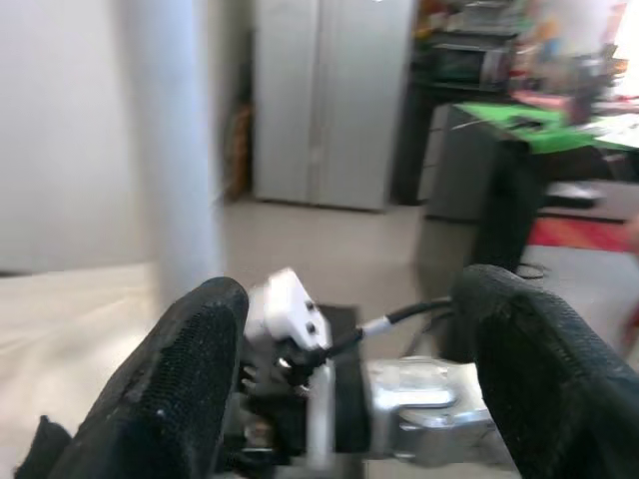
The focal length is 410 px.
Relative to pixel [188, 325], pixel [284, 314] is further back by 4.9 inches.
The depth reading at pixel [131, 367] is 2.5 inches.
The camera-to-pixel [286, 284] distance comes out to 8.4 inches.
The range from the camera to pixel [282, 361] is 8.2 inches.
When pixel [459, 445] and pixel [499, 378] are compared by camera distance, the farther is pixel [459, 445].
